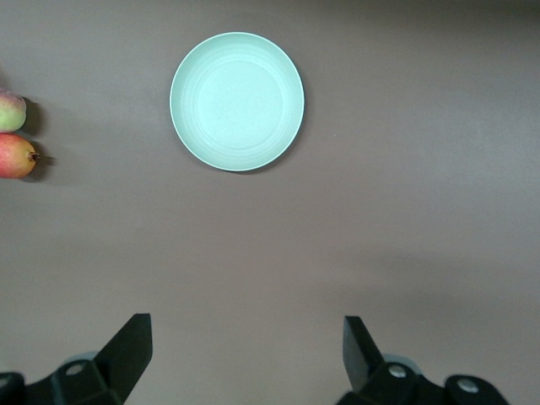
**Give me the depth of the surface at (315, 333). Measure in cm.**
61.9

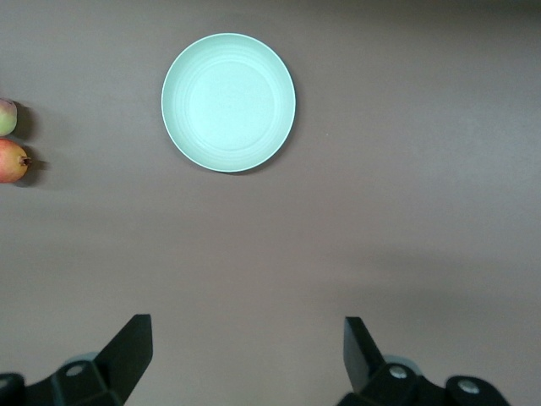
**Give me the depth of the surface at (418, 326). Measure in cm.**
60.9

